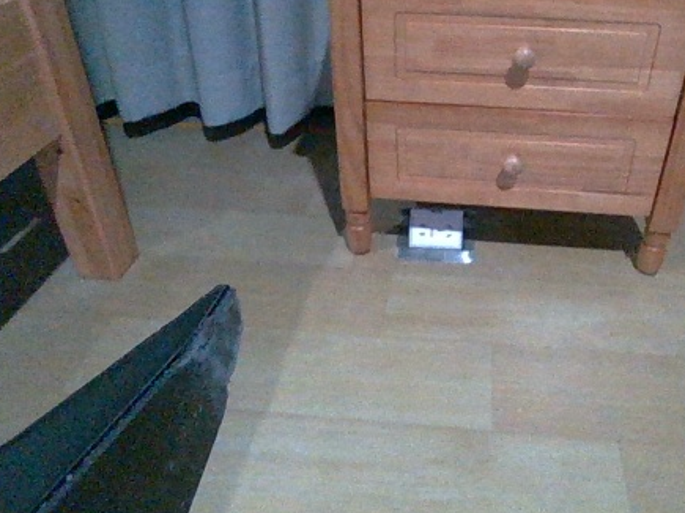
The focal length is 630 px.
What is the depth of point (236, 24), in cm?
100.4
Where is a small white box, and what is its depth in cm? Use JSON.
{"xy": [436, 228], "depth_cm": 92.7}
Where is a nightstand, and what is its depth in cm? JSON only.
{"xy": [534, 16], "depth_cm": 66.8}
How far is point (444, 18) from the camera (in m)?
0.680
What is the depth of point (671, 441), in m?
0.660
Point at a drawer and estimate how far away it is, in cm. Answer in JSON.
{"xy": [577, 51], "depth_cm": 68.1}
